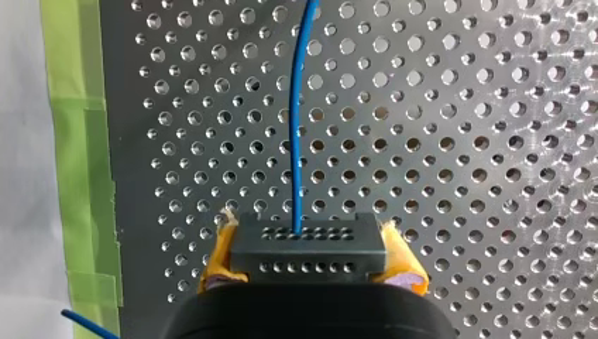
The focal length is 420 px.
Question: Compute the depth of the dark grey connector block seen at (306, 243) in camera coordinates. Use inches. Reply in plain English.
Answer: The z-distance from the camera to the dark grey connector block seen at (306, 243) is 4.5 in.

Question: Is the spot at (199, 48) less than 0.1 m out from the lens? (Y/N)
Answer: N.

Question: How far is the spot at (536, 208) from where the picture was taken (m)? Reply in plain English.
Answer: From the lens, the spot at (536, 208) is about 0.267 m away.

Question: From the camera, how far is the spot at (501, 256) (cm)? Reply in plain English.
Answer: From where the picture was taken, the spot at (501, 256) is about 27.6 cm away.

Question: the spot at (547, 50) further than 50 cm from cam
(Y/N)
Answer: N.

